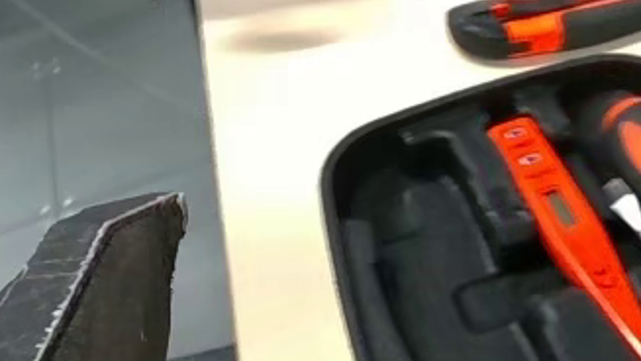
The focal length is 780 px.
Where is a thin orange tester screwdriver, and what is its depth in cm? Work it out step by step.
Pixel: (571, 212)
Opposite edges: (553, 258), (607, 231)
Apparent span = √((607 − 553)² + (258 − 231)²) = 60 px
Physical span ≈ 2.0 cm
Distance from the camera = focal length × physical span ÷ apparent span = 780 × 2.0 ÷ 60 = 26.0 cm
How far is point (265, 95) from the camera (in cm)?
34.6
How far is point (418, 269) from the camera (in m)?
0.262
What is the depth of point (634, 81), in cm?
28.8
